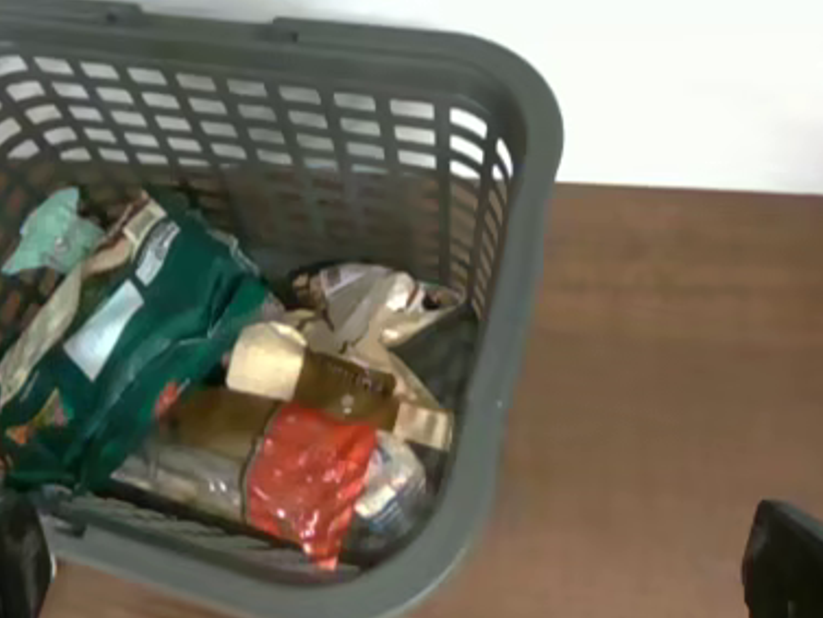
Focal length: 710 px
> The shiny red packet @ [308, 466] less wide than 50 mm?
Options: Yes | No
No
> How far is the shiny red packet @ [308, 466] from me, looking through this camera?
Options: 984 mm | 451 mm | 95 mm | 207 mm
451 mm
